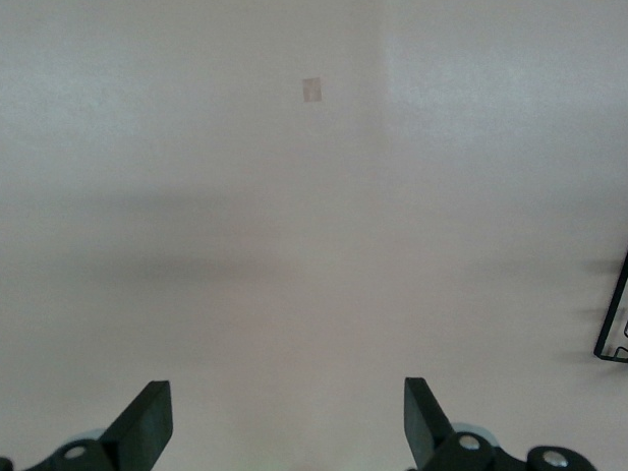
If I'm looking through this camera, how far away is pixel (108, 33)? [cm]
approx. 51.1 cm

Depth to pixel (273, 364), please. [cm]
approx. 62.3 cm

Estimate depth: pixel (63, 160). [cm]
approx. 55.0 cm

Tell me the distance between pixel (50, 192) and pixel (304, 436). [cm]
approx. 54.6 cm

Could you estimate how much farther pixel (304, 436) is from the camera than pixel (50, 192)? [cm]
approx. 9.4 cm

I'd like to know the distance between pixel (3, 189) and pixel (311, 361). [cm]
approx. 51.7 cm

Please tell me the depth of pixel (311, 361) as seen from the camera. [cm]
approx. 62.1 cm

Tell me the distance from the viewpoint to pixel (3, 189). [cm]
approx. 55.9 cm

